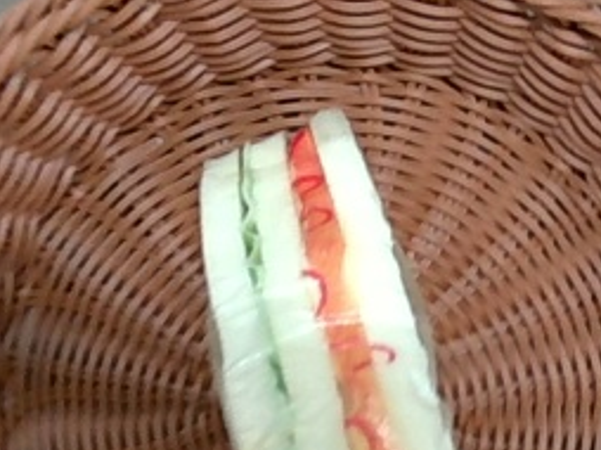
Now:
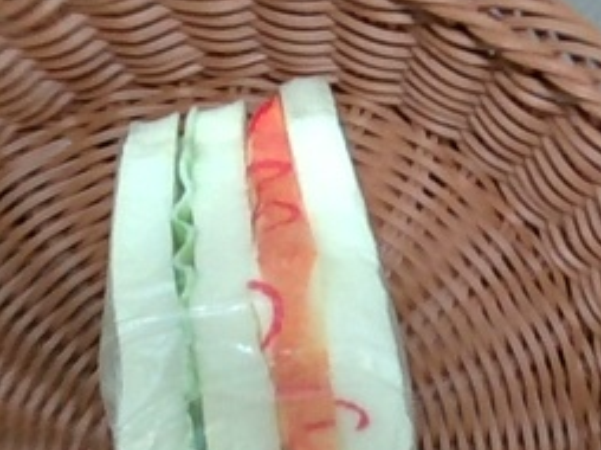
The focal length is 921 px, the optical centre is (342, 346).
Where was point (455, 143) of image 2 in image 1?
[502, 104]
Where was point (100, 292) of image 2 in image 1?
[197, 271]
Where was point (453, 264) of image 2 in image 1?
[512, 210]
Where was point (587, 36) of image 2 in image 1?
out of view
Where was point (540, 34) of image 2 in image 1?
out of view
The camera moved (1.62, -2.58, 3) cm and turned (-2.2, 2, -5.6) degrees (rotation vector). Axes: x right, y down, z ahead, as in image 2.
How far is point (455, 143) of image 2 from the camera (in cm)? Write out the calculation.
Match in image 1: (502, 104)
Lens distortion: small
Corrected for the turn = (502, 104) rotated by (2.2, -2, 5.6) degrees = (495, 83)
Disparity in y = 83 - 143 = -60 px
Pixels from centre = 83 - 346 = -263 px
Depth = (focal length × move down - pixels from centre × move ahead) / disparity = (921 × (-2.58) - (-263) × 3) / (-60) = (-2376.18 - (-789)) / (-60) = -1587.18 / (-60) = 26.5 cm
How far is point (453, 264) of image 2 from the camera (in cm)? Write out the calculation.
Match in image 1: (512, 210)
Lens distortion: small
Corrected for the turn = (512, 210) rotated by (2.2, -2, 5.6) degrees = (494, 190)
Disparity in y = 190 - 264 = -74 px
Pixels from centre = 190 - 346 = -156 px
Depth = (focal length × move down - pixels from centre × move ahead) / disparity = (921 × (-2.58) - (-156) × 3) / (-74) = (-2376.18 - (-468)) / (-74) = -1908.18 / (-74) = 25.8 cm
